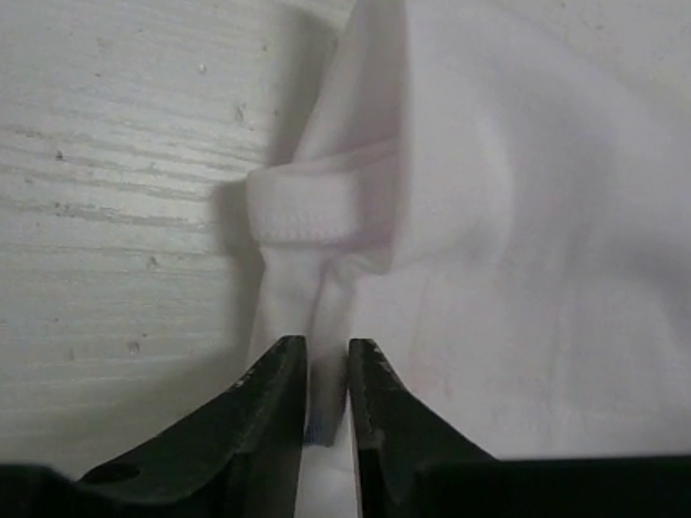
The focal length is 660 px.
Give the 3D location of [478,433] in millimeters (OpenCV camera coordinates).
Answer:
(37, 49, 181)

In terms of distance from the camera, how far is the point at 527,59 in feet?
0.545

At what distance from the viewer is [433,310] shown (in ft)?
0.564

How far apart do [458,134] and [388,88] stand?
0.021m

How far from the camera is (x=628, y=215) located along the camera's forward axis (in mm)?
188

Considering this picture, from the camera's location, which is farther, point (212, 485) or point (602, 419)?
point (602, 419)

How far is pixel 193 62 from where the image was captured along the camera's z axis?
0.515 ft

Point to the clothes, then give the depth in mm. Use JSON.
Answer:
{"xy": [525, 240], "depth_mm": 180}

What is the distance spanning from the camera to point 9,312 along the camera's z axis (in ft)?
0.438

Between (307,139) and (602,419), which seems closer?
(307,139)

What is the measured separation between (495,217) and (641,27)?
13.5cm

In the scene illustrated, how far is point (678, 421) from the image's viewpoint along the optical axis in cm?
21.5

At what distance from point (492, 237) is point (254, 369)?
0.079 m

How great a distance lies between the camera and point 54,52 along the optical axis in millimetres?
141

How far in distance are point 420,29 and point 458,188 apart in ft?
0.125

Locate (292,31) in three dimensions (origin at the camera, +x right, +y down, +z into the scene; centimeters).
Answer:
(-1.4, -5.9, 17.1)

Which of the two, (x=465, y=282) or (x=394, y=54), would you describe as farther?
(x=465, y=282)

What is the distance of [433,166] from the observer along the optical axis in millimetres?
155
